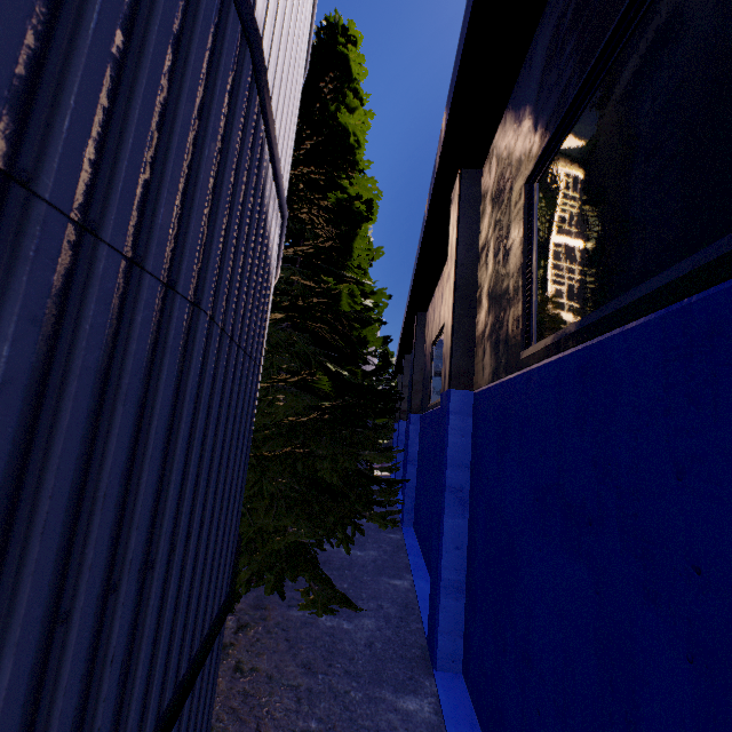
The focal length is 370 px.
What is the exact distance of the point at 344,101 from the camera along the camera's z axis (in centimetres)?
1162

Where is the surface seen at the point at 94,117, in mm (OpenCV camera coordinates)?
(-668, -612, 900)

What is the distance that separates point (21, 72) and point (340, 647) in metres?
8.64

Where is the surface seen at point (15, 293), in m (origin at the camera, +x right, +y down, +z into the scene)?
(-0.71, -0.15, 0.75)

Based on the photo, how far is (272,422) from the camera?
24.6 feet

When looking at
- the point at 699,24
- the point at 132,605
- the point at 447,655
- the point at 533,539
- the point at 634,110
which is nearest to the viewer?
the point at 132,605

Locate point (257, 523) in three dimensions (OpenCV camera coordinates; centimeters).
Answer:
(-227, 330, 769)

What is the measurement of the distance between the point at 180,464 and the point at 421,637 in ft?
27.2

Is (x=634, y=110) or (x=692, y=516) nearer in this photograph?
(x=692, y=516)

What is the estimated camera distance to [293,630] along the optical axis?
24.3ft

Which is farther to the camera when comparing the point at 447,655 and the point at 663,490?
the point at 447,655

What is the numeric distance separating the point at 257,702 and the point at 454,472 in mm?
4716

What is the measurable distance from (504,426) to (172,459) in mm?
4802

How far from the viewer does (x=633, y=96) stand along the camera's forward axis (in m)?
3.12

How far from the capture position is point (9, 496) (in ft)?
2.52

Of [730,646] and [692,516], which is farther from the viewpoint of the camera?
[692,516]

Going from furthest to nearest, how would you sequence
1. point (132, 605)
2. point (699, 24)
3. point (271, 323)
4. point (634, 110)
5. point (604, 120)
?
1. point (271, 323)
2. point (604, 120)
3. point (634, 110)
4. point (699, 24)
5. point (132, 605)

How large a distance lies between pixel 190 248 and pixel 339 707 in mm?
6921

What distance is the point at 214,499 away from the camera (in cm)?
201

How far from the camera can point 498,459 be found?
5465 millimetres

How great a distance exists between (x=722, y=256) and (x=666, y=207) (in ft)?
2.79

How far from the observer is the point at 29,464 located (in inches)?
31.7

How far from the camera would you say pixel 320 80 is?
11.2 metres
